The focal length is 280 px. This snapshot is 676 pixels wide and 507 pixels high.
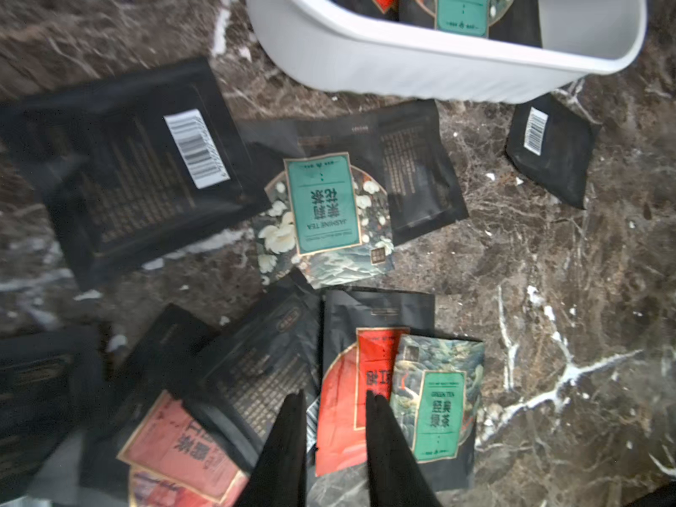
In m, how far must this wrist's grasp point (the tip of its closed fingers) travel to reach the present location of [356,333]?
0.066

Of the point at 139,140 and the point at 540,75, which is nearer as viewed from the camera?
the point at 139,140

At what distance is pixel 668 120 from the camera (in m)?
0.290

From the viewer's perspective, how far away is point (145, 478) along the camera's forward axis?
0.127 metres

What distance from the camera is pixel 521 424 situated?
0.679 ft

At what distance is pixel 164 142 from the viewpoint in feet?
0.445

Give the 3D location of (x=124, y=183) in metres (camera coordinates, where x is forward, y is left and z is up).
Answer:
(0.129, 0.095, 0.030)

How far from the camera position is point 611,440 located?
0.239 meters

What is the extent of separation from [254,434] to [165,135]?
140 millimetres

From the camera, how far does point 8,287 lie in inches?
4.69

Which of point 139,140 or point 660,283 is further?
point 660,283

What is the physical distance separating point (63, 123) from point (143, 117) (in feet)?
0.098

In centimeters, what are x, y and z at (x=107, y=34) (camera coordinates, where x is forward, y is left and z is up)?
(13.2, 10.7, 9.6)

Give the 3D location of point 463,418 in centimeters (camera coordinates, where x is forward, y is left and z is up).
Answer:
(18.2, -8.0, -9.8)

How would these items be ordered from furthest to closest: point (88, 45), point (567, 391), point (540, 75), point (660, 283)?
point (660, 283), point (567, 391), point (540, 75), point (88, 45)

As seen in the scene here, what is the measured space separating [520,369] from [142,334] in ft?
0.791

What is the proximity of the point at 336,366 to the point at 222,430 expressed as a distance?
5.9cm

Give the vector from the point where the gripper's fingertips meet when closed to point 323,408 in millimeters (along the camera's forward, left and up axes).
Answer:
(54, 9, -27)

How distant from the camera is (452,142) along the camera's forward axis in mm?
196

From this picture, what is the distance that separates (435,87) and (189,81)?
0.439ft

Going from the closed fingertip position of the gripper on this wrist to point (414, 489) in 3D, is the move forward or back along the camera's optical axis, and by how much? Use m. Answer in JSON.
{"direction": "back", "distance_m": 0.035}

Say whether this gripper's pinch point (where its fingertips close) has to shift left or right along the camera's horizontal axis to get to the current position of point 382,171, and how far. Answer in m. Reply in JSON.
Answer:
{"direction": "right", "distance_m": 0.025}

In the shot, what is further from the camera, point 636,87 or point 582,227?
point 636,87

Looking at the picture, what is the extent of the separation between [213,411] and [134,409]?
3.2 cm

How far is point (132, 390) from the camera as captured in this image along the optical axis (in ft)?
0.415

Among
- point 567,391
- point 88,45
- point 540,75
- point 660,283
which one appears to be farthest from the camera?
point 660,283

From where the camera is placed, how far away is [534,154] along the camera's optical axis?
0.712 feet
